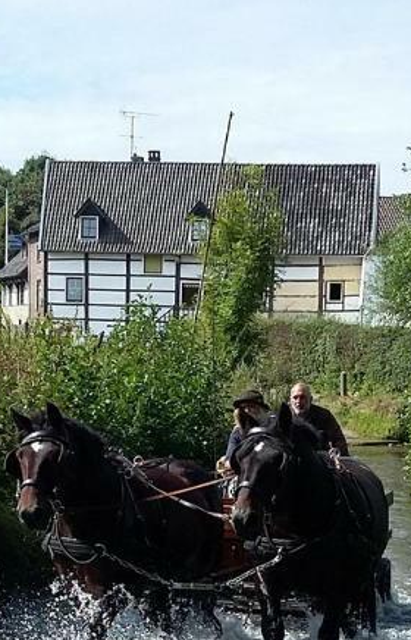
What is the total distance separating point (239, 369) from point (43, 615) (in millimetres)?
22110

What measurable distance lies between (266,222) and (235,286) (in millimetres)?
4953

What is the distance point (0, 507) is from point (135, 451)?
2436 millimetres

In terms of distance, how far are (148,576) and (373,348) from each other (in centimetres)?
3031

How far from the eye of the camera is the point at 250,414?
974cm

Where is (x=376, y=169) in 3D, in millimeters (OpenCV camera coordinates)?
(7604, -6651, 58834)

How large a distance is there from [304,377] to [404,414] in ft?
49.5

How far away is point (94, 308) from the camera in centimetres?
5727

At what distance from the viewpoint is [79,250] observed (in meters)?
57.2

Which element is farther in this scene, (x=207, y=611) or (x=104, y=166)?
(x=104, y=166)

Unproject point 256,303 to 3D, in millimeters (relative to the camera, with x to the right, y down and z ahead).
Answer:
(1581, -518, 40988)

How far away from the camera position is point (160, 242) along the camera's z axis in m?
57.1

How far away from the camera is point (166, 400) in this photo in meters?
15.7

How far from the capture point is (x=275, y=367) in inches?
1655

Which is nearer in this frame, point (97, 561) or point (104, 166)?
point (97, 561)

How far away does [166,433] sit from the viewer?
15.6 meters

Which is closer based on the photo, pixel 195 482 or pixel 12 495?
pixel 195 482

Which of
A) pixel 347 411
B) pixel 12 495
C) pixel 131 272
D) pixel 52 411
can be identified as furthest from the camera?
pixel 131 272

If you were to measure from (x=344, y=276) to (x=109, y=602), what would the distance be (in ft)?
156

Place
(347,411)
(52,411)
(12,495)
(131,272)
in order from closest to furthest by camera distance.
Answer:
(52,411), (12,495), (347,411), (131,272)

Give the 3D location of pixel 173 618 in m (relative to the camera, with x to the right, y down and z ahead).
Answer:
(-0.26, 2.43, 10.51)

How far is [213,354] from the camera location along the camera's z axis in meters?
18.1

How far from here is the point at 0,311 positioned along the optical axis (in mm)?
16679
